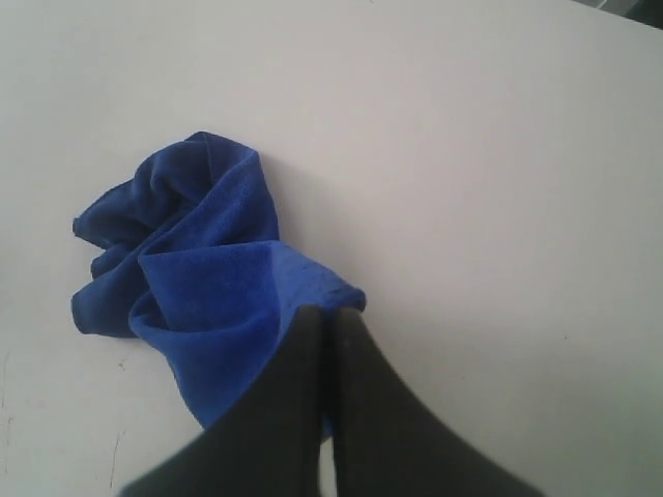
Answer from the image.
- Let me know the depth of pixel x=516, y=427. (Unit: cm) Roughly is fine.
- roughly 43 cm
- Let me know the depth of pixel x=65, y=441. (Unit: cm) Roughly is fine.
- roughly 40 cm
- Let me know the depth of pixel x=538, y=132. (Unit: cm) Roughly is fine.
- roughly 51 cm
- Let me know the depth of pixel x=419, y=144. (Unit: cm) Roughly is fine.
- roughly 49 cm
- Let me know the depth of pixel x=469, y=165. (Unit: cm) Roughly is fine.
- roughly 49 cm
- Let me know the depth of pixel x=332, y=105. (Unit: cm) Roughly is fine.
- roughly 49 cm
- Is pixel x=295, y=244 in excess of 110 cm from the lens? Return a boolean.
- false
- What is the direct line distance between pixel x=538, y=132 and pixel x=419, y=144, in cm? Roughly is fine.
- roughly 12 cm
